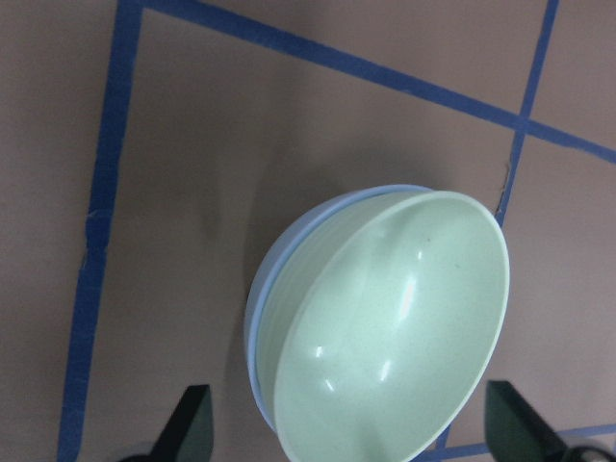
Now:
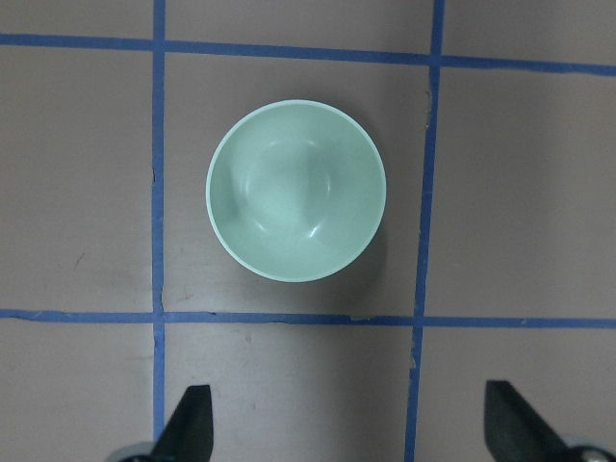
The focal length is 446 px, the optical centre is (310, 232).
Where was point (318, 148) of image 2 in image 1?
[382, 232]
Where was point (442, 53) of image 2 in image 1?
[530, 116]
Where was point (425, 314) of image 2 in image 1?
[446, 446]
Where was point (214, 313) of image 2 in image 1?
out of view
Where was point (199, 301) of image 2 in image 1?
out of view
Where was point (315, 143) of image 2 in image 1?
[382, 225]
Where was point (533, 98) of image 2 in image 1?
[594, 190]
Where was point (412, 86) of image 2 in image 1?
[494, 153]
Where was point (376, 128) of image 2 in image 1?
hidden
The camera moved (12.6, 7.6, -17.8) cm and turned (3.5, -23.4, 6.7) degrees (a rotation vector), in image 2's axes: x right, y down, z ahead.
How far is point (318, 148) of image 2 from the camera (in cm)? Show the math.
Match in image 1: (382, 232)
Lens distortion: small
Without the rotation = (382, 232) rotated by (-3.5, 23.4, -6.7) degrees = (596, 240)
Disparity in x = 596 - 318 = 278 px
Pixels from centre = 596 - 310 = 286 px
Depth = (focal length * move right - pixels from centre * move ahead) / disparity = (446 * 12.6 - 286 * (-17.8)) / 278 = (5619.6 - (-5090.8)) / 278 = 10710.4 / 278 = 38.5 cm
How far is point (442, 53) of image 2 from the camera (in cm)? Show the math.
Match in image 1: (530, 116)
Lens distortion: small
Without the rotation = (530, 116) rotated by (-3.5, 23.4, -6.7) degrees = (803, 62)
Disparity in x = 803 - 442 = 361 px
Pixels from centre = 803 - 310 = 493 px
Depth = (focal length * move right - pixels from centre * move ahead) / disparity = (446 * 12.6 - 493 * (-17.8)) / 361 = (5619.6 - (-8775.4)) / 361 = 14395 / 361 = 39.9 cm
